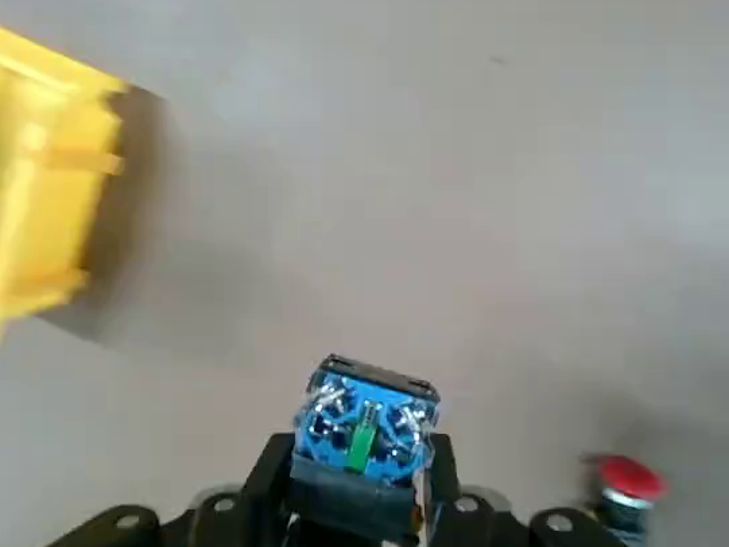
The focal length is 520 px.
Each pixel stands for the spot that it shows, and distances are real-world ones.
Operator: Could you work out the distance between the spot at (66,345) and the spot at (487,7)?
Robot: About 0.373 meters.
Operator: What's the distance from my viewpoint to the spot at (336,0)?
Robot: About 0.327 meters.
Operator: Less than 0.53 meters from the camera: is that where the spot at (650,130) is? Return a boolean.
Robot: True
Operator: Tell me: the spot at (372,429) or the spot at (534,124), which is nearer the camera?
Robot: The spot at (372,429).
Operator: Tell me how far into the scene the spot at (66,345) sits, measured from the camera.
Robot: About 0.395 meters.
